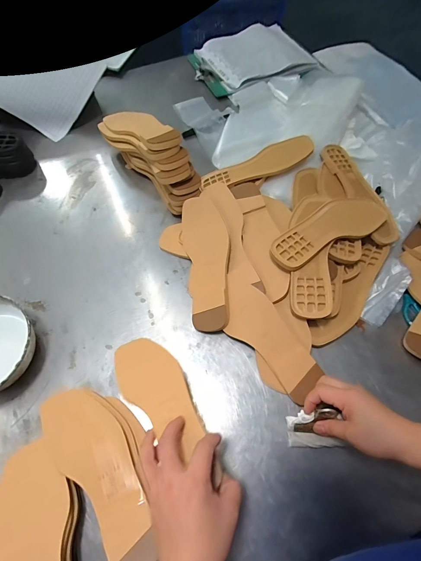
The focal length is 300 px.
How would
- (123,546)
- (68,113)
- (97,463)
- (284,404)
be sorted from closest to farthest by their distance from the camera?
1. (123,546)
2. (97,463)
3. (284,404)
4. (68,113)

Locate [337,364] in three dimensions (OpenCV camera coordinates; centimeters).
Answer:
(20.5, 13.6, 49.2)

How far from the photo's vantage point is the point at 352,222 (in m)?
0.533

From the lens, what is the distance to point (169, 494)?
0.308 meters

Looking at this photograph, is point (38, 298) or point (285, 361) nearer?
point (285, 361)

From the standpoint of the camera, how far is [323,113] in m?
0.671

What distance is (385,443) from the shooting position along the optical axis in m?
0.351

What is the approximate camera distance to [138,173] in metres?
0.654

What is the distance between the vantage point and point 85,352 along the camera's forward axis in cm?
48.7

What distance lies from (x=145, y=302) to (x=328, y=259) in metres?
0.321

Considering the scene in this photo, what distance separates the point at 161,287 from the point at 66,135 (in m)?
0.451

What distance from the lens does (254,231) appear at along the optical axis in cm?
54.4

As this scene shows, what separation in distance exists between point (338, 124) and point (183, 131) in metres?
0.339

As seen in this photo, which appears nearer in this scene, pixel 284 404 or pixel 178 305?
pixel 284 404

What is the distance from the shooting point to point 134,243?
58.0 cm

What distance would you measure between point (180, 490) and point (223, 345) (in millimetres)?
225

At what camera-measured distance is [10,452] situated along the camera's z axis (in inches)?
16.61

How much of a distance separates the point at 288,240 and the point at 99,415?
0.388m

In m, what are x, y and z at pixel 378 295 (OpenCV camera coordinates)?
(0.287, 0.025, 0.520)

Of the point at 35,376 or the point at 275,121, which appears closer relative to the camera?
the point at 35,376

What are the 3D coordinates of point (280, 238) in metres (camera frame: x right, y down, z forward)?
(0.117, -0.070, 0.508)

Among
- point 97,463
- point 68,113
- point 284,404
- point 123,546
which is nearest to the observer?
point 123,546

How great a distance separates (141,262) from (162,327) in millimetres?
133
